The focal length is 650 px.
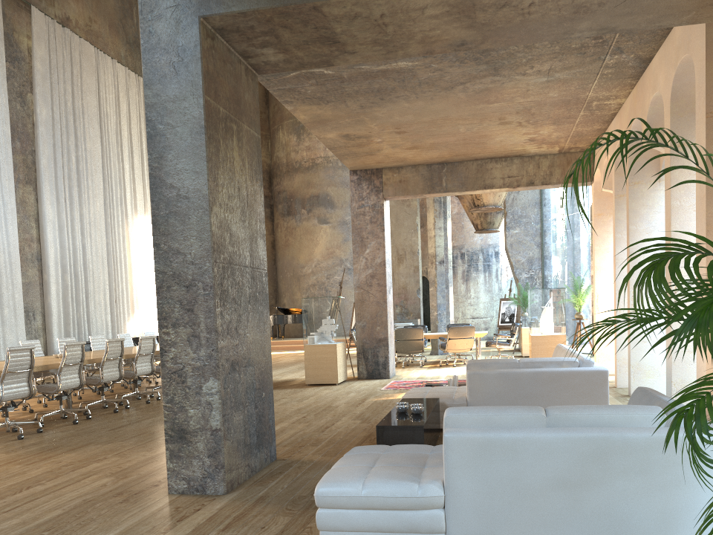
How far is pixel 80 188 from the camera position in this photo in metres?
17.3

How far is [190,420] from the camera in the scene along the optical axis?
14.8ft

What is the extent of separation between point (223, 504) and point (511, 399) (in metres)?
3.24

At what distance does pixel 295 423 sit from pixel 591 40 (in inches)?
199

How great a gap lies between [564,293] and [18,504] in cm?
5749

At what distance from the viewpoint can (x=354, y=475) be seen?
341cm

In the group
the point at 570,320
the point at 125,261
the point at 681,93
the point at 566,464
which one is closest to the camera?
the point at 566,464

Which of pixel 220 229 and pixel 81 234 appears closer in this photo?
pixel 220 229

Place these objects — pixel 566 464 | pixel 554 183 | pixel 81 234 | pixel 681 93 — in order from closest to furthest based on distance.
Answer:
pixel 566 464, pixel 681 93, pixel 554 183, pixel 81 234

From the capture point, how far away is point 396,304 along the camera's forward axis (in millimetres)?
19011

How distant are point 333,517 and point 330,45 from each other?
352cm

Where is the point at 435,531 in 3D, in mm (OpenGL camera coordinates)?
(407, -1349, -3200)

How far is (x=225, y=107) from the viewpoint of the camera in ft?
16.4

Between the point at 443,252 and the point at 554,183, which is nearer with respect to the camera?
the point at 554,183

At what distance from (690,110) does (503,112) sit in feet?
9.33

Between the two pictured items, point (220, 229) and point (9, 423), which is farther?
point (9, 423)

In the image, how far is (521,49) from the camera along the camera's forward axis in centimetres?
701

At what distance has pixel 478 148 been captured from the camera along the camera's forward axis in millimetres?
11032

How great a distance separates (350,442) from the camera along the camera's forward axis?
613cm

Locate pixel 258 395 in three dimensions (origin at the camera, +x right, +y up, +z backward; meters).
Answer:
(-0.80, -1.03, -5.19)

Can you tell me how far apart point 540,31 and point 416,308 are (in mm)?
14109

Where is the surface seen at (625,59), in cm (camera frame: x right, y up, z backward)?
(290, 221, -738)

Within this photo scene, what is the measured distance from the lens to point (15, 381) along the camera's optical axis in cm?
724
